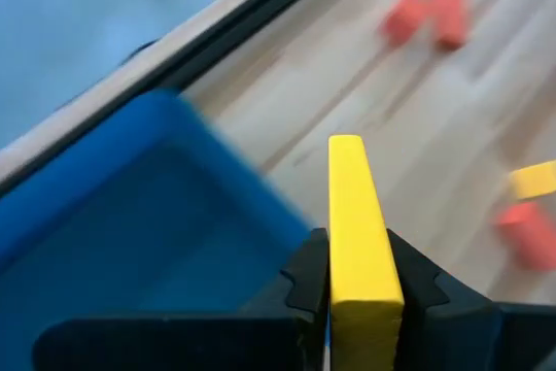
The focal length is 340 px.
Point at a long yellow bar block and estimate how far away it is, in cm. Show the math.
Position in the image: (356, 232)
Endpoints: (329, 253), (392, 251)
Apparent span = √((392 − 329)² + (253 − 251)²) = 63 px
Real span ≈ 1.5 cm
Depth = focal length × real span ÷ apparent span = 340 × 1.5 ÷ 63 = 8.1 cm
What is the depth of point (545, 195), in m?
0.36
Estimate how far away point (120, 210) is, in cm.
24.2
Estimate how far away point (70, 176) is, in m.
0.20
